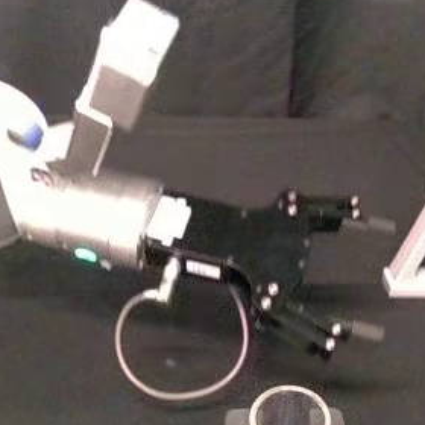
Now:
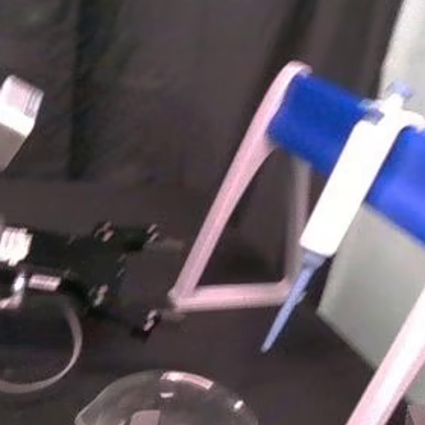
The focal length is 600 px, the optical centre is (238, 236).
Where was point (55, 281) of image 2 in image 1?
[216, 269]
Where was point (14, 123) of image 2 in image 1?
[131, 69]
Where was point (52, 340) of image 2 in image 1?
[230, 324]
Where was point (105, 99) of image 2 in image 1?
[333, 18]
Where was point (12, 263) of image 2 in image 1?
[166, 242]
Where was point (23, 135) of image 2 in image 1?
[144, 86]
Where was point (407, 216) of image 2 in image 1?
out of view
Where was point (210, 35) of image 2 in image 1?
out of view
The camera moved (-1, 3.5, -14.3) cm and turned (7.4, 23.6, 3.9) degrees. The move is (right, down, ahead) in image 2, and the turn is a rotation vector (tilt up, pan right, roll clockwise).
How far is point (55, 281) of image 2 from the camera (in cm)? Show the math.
Match in image 1: (216, 269)
Lens distortion: small
Corrected for the turn = (216, 269) rotated by (-7.4, -23.6, -3.9) degrees = (-48, 368)
Disparity in x = -48 - 55 = -103 px
Pixels from centre = -48 - 238 = -286 px
Depth = (focal length * move right - pixels from centre * move ahead) / disparity = (600 * (-1) - (-286) * (-14.3)) / (-103) = (-600 - 4089.8) / (-103) = -4689.8 / (-103) = 45.5 cm
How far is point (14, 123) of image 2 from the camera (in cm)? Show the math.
Match in image 1: (131, 69)
Lens distortion: small
Corrected for the turn = (131, 69) rotated by (-7.4, -23.6, -3.9) degrees = (-165, 146)
Disparity in x = -165 - 14 = -179 px
Pixels from centre = -165 - 238 = -403 px
Depth = (focal length * move right - pixels from centre * move ahead) / disparity = (600 * (-1) - (-403) * (-14.3)) / (-179) = (-600 - 5762.9) / (-179) = -6362.9 / (-179) = 35.5 cm
